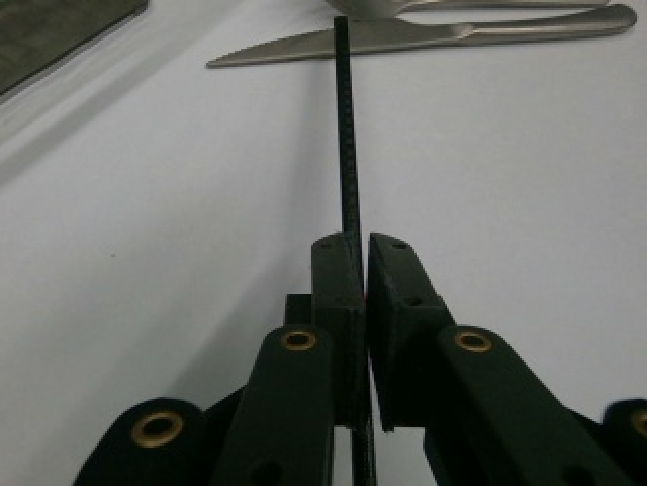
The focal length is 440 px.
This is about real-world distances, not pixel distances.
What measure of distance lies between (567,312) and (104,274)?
157 millimetres

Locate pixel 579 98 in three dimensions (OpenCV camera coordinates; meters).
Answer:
(0.123, -0.070, 0.210)

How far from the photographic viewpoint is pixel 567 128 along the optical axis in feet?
0.653

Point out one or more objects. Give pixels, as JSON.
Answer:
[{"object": "thin black chopstick", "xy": [350, 132]}]

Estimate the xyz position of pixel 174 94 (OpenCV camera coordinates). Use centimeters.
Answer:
(-6.1, -6.1, 17.9)

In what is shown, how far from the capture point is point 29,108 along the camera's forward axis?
0.166m

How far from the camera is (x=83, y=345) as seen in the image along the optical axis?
0.420 ft

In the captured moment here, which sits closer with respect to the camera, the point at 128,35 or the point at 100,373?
the point at 100,373

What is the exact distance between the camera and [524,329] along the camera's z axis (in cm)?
14.9

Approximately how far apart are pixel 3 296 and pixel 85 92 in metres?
0.088

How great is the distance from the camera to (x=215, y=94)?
0.595ft

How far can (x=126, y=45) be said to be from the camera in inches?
7.41

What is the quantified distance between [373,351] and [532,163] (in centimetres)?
13.7

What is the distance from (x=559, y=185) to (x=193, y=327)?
0.154m

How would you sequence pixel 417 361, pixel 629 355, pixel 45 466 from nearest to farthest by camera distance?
pixel 417 361 → pixel 45 466 → pixel 629 355

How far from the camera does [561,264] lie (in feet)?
0.537

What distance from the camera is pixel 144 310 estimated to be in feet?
0.443

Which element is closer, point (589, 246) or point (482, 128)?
point (589, 246)
